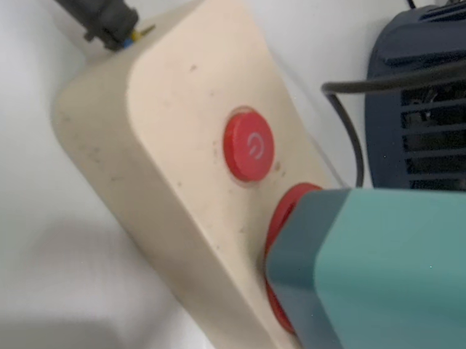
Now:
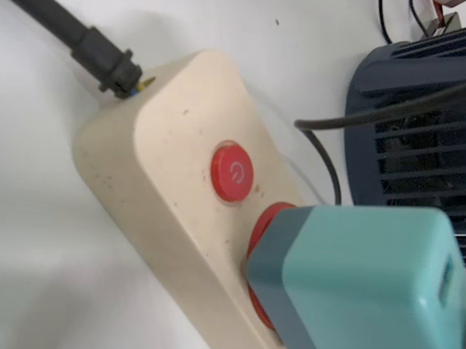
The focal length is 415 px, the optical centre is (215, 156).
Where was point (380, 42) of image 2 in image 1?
[404, 7]
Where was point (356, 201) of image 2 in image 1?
[377, 182]
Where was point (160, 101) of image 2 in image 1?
[161, 54]
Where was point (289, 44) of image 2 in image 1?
[309, 2]
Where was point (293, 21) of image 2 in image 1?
out of view
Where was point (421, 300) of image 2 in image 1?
out of view
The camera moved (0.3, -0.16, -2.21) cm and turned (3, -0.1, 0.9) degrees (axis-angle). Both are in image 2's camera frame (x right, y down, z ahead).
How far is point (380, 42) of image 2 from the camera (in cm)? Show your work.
Match in image 1: (404, 7)
Lens distortion: small, but non-square pixels can throw off triangulation
Depth by eye ≈ 27.6 cm
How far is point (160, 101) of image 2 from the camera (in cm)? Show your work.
Match in image 1: (161, 54)
Lens distortion: small, but non-square pixels can throw off triangulation
Depth by eye ≈ 10.2 cm
